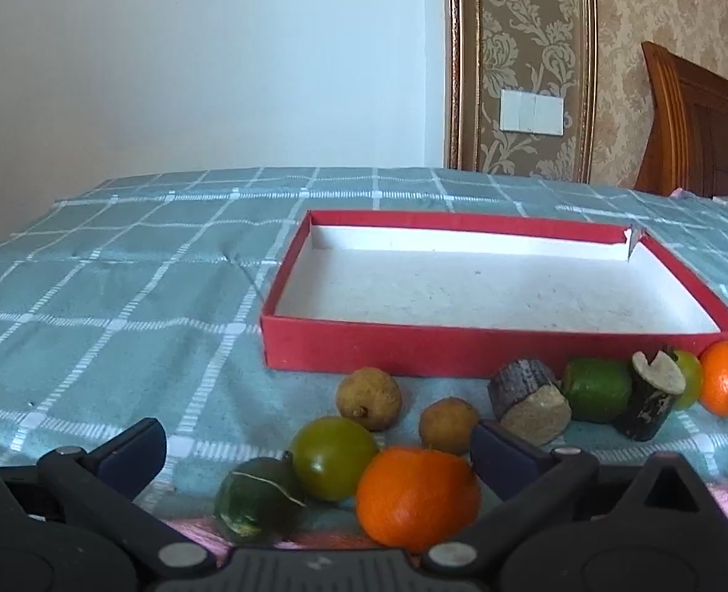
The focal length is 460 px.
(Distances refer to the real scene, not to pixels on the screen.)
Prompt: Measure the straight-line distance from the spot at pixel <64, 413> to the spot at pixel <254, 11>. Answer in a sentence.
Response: Measured in 3D, the distance from the spot at pixel <64, 413> to the spot at pixel <254, 11> is 0.844 meters.

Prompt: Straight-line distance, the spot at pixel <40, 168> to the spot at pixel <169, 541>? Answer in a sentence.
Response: The 3D distance between the spot at pixel <40, 168> and the spot at pixel <169, 541> comes to 1.012 meters.

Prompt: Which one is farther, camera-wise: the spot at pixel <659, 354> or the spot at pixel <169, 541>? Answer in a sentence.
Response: Between the spot at pixel <659, 354> and the spot at pixel <169, 541>, the more distant from the lens is the spot at pixel <659, 354>.

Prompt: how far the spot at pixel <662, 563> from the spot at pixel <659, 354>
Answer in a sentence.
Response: The estimated distance from the spot at pixel <659, 354> to the spot at pixel <662, 563> is 0.195 meters.

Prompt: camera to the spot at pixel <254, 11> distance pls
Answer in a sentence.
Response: Looking through the camera, the spot at pixel <254, 11> is about 0.765 meters away.

